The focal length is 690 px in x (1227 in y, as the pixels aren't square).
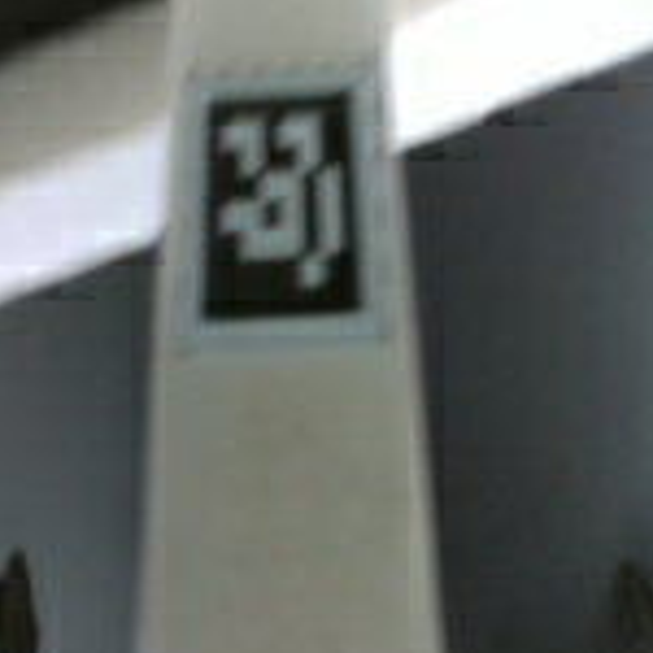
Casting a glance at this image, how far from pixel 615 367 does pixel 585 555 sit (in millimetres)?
80

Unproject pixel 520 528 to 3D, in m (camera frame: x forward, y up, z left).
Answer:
(0.330, -0.052, -0.089)

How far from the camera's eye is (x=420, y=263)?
245 mm

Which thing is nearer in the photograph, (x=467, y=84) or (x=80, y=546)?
(x=467, y=84)

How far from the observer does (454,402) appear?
0.929 ft

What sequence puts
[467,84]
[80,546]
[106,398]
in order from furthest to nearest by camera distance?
[80,546]
[106,398]
[467,84]

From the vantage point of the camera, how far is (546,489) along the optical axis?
0.319m

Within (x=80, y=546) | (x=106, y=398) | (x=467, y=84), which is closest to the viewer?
(x=467, y=84)

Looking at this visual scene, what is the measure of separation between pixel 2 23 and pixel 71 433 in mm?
107

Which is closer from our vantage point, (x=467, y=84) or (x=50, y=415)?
(x=467, y=84)

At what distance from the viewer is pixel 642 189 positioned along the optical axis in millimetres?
243

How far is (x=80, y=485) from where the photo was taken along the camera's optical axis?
0.910 feet

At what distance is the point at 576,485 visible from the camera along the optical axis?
31.9 cm

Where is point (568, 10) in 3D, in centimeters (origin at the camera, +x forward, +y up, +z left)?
(17.3, 4.4, -6.0)

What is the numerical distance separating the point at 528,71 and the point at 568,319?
0.340ft

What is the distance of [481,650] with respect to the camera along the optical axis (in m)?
0.377

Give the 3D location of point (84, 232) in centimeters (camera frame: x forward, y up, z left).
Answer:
(18.2, 1.4, 6.5)

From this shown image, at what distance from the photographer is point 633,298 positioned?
0.878 ft

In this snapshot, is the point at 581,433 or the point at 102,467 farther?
the point at 581,433

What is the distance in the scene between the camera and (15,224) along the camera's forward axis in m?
0.178

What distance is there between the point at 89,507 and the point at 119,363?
0.055 m

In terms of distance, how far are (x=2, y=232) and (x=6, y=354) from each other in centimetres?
7.0

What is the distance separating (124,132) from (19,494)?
0.474 ft
